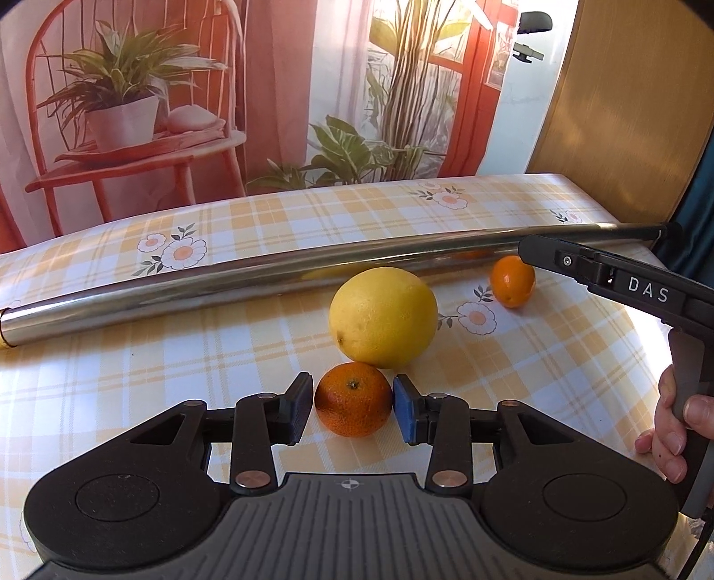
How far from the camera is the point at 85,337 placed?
0.174 metres

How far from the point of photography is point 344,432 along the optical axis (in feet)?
0.489

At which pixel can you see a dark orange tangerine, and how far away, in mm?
(353,399), 145 mm

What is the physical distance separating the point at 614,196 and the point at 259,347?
25.55 inches

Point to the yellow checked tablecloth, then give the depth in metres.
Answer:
(133, 357), 0.173 metres

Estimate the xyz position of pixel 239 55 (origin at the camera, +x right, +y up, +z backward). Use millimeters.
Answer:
(-178, 396, -410)

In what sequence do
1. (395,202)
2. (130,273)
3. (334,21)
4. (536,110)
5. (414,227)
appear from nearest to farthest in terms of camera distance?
(130,273) → (414,227) → (395,202) → (334,21) → (536,110)

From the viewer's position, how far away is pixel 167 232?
261 mm

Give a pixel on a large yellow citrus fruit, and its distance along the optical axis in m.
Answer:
[383, 316], 0.159 m

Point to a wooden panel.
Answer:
(625, 111)

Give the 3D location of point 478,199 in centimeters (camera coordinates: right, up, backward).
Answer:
(14.9, 11.7, -35.3)

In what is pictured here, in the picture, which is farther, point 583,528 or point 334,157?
point 334,157

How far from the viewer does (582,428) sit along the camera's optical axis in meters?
0.170

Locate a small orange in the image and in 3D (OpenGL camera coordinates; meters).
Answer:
(512,280), at (0.117, 0.014, -0.219)

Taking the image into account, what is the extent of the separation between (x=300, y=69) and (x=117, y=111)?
329 millimetres

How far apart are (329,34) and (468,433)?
1.918ft

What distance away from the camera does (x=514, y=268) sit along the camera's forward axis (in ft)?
0.723

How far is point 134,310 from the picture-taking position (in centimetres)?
18.3

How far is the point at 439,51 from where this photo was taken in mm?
466

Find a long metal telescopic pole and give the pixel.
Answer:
[267,280]

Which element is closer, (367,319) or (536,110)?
(367,319)

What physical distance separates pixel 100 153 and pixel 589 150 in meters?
0.891

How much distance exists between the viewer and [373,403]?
5.76 inches
